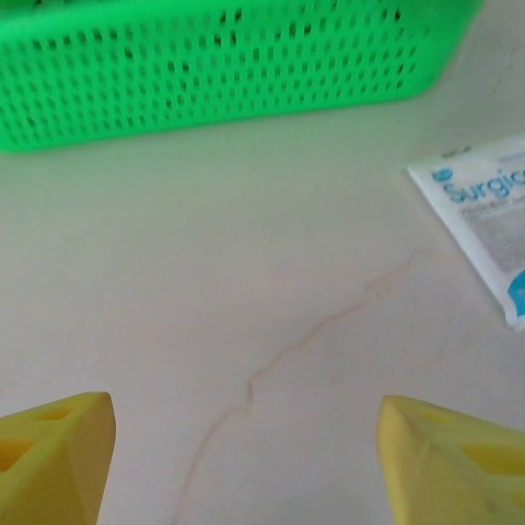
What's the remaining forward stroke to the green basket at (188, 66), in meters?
0.176
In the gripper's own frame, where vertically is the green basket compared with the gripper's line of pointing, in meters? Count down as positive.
-0.063
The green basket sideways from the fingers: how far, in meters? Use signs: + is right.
-0.030
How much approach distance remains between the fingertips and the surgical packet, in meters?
0.130
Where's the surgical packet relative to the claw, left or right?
right
